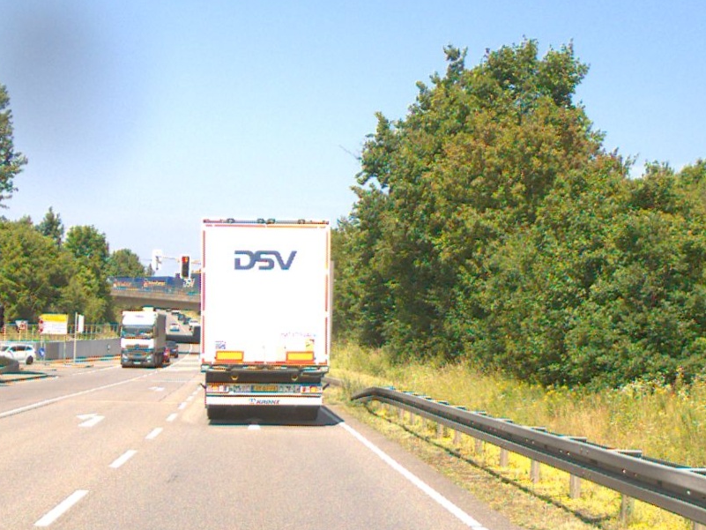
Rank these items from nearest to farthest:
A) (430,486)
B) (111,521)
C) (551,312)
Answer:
(111,521) → (430,486) → (551,312)

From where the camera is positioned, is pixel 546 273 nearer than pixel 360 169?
Yes

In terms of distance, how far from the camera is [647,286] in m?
27.8

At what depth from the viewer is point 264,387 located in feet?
92.4

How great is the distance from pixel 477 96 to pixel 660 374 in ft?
96.9

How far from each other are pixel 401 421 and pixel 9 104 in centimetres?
4334

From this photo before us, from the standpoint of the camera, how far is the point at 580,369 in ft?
94.2

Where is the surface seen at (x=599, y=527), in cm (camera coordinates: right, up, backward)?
(206, -210, -1188)

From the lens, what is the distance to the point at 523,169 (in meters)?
48.4

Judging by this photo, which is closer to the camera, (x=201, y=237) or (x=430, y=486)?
(x=430, y=486)

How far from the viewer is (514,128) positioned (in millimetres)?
52020

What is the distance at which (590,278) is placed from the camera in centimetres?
3065

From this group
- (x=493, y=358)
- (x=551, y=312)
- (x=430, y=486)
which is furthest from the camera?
(x=493, y=358)

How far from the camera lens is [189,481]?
53.3ft

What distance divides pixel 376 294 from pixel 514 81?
18.3 m

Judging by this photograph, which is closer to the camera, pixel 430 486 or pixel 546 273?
pixel 430 486

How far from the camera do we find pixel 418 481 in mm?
16889

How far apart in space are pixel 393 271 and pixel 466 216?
49.4 feet

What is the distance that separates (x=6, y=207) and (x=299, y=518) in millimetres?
55173

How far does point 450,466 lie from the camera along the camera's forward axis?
1858 cm

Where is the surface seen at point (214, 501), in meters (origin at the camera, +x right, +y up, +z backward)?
(-1.38, -2.25, -14.05)

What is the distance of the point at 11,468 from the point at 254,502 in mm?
4447

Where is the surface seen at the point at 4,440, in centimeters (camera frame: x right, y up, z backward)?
(-558, -267, -2250)
